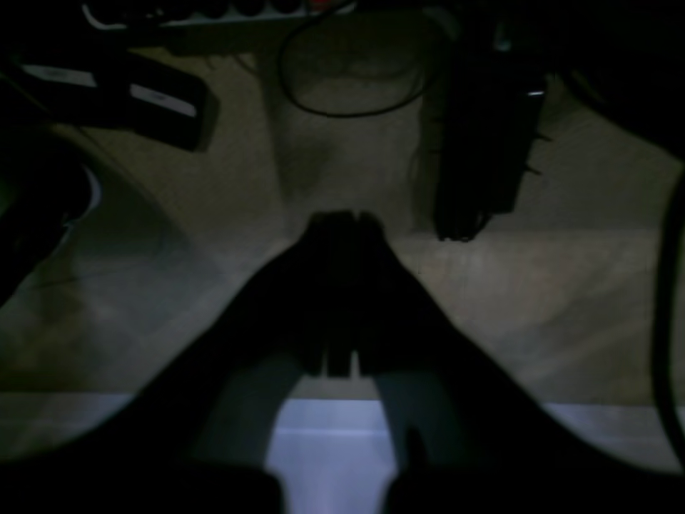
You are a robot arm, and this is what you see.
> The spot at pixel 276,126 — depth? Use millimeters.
It's 606 mm away.
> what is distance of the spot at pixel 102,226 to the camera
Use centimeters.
Looks like 77.2 cm.
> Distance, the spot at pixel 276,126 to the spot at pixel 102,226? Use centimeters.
~44.0 cm
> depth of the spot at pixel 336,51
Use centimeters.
52.7 cm from the camera.
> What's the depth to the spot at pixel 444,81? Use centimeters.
That's 54.7 cm.
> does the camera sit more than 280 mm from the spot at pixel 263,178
yes
